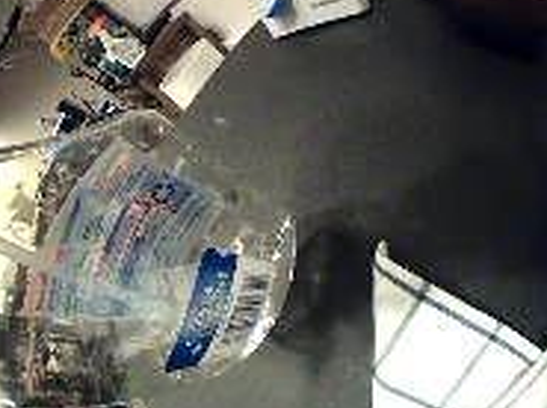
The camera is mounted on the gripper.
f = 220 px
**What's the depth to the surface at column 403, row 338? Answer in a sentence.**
The camera is 10.0 centimeters from the surface at column 403, row 338.

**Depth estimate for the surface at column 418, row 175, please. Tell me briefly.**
Around 14.7 centimeters.

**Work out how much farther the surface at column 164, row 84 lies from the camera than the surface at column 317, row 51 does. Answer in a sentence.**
The surface at column 164, row 84 is 51.5 centimeters farther back.

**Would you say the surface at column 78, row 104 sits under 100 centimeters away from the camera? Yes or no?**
no

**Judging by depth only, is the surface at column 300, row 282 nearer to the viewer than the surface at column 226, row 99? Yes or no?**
yes

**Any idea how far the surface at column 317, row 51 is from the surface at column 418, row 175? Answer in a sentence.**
I get 21.5 centimeters.

